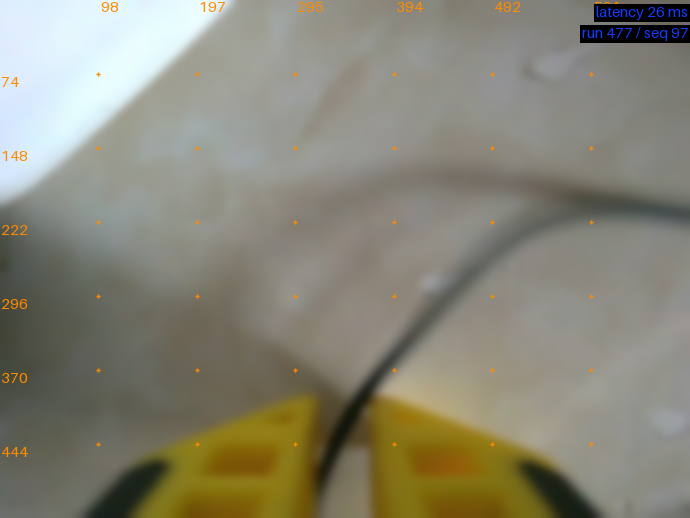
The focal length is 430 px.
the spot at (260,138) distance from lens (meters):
0.10
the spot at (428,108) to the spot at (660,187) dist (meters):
0.05
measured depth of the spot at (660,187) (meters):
0.09
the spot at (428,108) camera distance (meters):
0.09
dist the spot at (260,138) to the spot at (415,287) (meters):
0.05
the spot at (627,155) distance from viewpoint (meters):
0.09
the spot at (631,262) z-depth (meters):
0.09
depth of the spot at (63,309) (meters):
0.10
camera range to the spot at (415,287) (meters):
0.09
